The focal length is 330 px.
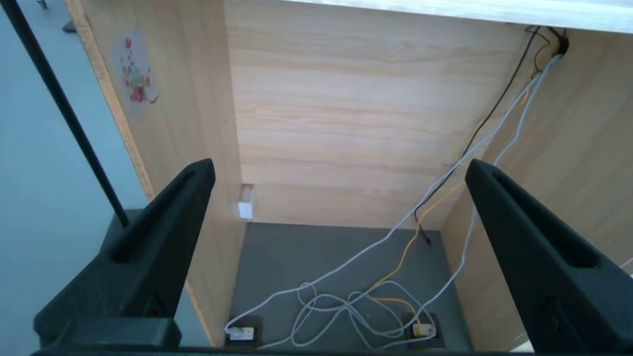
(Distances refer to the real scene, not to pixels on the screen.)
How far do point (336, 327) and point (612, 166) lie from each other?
789 mm

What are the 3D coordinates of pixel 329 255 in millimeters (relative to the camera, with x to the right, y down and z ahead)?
(46, 274, 1185)

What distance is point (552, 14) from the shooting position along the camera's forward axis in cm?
26.3

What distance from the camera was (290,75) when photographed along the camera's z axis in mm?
853

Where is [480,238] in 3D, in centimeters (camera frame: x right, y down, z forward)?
(49.9, 18.7, 104.2)

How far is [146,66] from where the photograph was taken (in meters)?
0.405

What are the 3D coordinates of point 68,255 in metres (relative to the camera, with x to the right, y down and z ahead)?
(-0.771, 0.242, 1.071)

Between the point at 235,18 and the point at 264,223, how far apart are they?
714 mm

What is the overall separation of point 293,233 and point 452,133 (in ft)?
2.062

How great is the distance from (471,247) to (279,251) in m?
0.627

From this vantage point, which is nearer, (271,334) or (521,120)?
(521,120)

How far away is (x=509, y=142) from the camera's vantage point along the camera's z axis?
922 mm

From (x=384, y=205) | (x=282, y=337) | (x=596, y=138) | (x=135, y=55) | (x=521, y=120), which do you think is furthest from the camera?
(x=384, y=205)

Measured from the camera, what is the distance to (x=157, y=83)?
0.437 m

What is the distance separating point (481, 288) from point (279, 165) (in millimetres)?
708

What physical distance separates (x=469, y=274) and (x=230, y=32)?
97.1 cm

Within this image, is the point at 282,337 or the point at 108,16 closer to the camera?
the point at 108,16

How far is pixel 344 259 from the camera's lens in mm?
1179

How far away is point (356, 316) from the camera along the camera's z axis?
105.7 cm

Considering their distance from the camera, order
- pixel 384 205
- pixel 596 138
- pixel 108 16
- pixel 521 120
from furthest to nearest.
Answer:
pixel 384 205
pixel 521 120
pixel 596 138
pixel 108 16

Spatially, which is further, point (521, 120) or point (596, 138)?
point (521, 120)

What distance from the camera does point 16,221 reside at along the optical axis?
1.118 meters

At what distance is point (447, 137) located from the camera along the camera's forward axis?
991 millimetres
